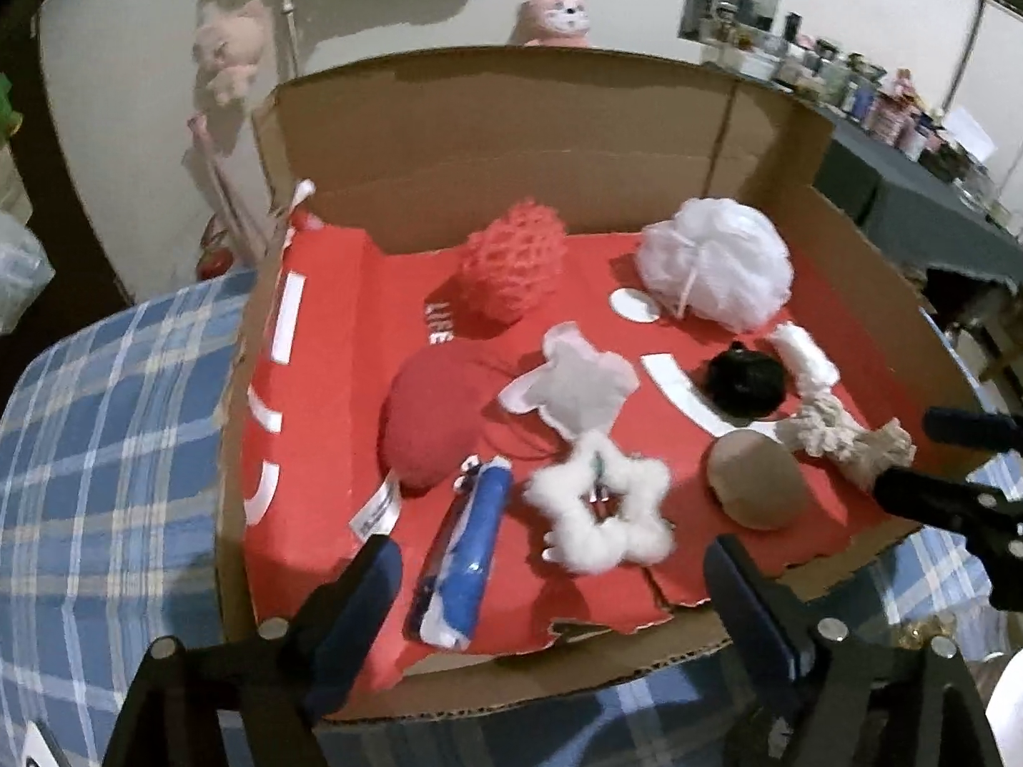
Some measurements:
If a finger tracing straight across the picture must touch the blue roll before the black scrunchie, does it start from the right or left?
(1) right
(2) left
2
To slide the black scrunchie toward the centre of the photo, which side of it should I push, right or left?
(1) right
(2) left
1
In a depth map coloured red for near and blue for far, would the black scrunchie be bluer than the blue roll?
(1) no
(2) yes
2
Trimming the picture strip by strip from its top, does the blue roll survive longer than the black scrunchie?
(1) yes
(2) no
1
